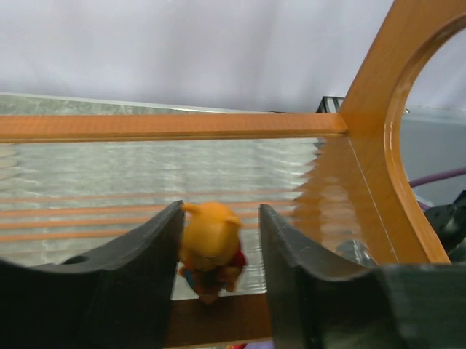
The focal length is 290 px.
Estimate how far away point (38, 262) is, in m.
0.285
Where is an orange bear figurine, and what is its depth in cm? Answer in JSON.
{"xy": [212, 258], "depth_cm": 11.3}
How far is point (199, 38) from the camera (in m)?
0.394
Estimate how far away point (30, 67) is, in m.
0.433
